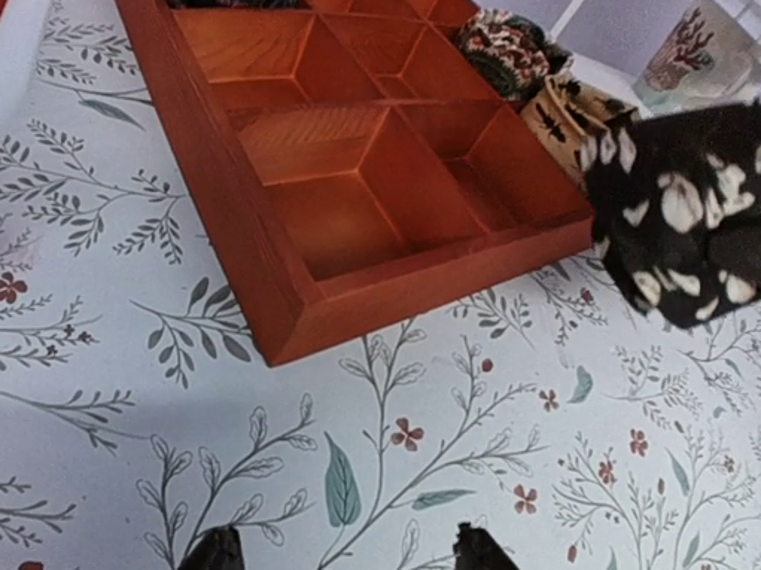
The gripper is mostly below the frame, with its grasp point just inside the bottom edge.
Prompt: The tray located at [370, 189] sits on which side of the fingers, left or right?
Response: Right

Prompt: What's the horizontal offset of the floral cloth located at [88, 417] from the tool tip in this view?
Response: 88 mm to the left

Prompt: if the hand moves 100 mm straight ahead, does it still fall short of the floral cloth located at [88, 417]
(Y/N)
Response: N

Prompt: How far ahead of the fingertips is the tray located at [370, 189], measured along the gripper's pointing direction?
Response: Roughly 192 mm

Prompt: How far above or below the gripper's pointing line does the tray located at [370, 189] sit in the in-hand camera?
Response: 26 mm up

